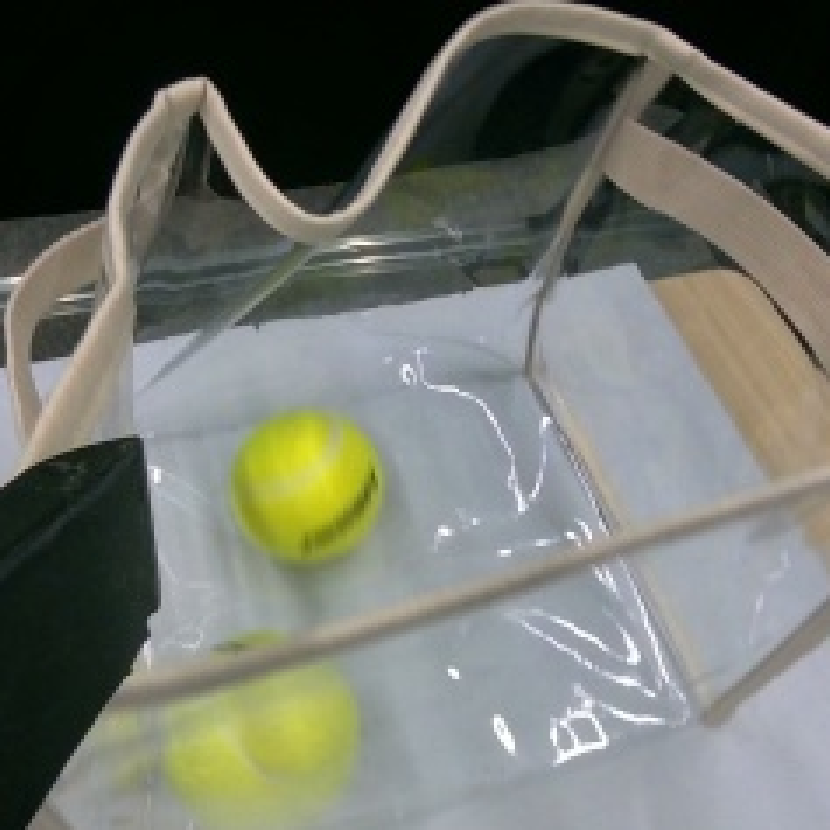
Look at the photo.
Q: Ignore everything else; how wide is the fuzzy yellow-green tennis ball at (x=306, y=467)? Report lengths in centimeters.
A: 6.5 cm
Q: Give me the range from the camera to the fuzzy yellow-green tennis ball at (x=306, y=467). Report lengths in centimeters.
A: 32.2 cm
Q: Give me the range from the camera to the bag at (x=625, y=306). Report lengths in centimeters.
A: 47.4 cm
